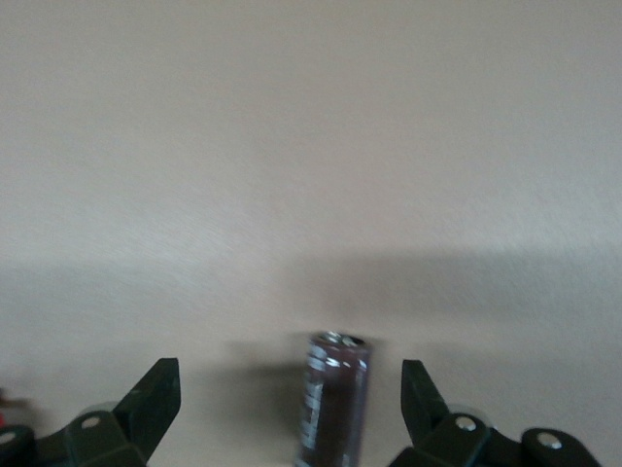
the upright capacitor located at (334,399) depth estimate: 160 mm
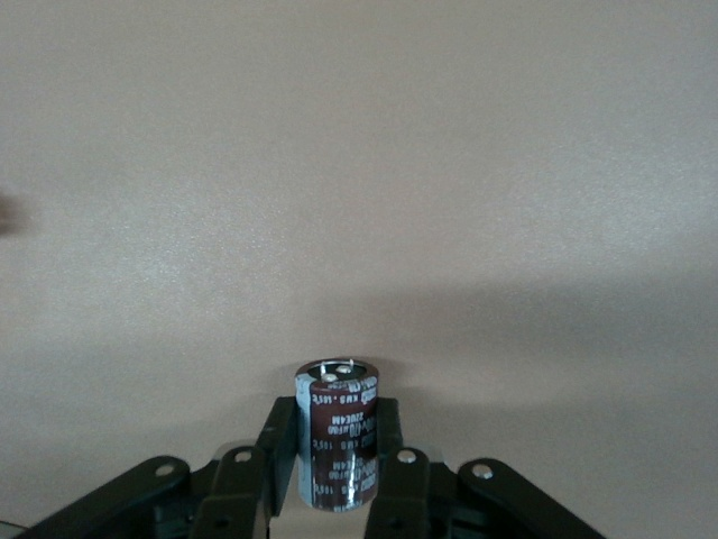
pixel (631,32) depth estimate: 185 mm
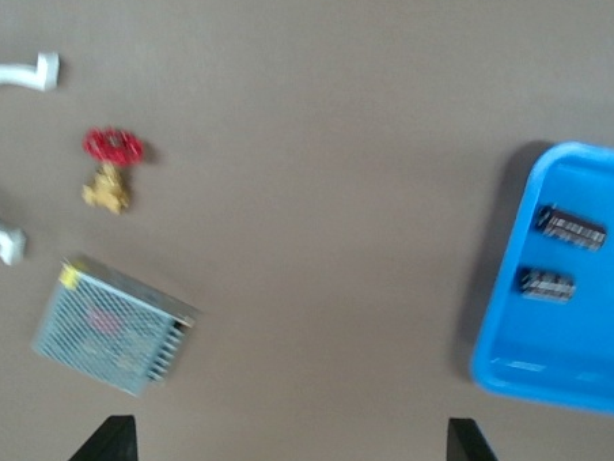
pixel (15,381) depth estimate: 575 mm
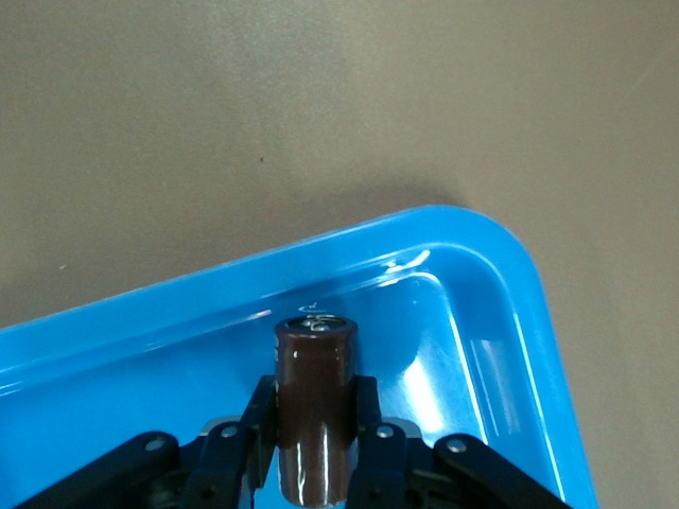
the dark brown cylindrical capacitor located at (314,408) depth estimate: 131 mm
